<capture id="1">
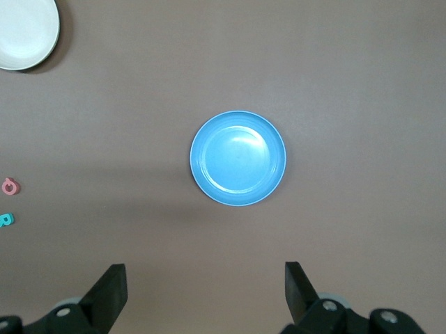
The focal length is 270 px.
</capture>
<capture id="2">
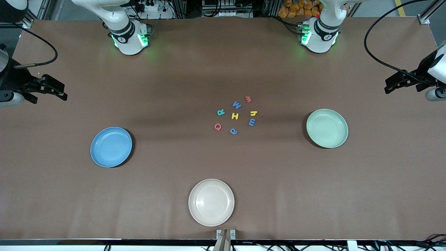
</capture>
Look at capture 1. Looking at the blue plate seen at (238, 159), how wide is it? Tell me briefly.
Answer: The blue plate seen at (238, 159) measures 0.20 meters across.
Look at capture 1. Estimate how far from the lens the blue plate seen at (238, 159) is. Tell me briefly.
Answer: The blue plate seen at (238, 159) is at a depth of 0.57 meters.
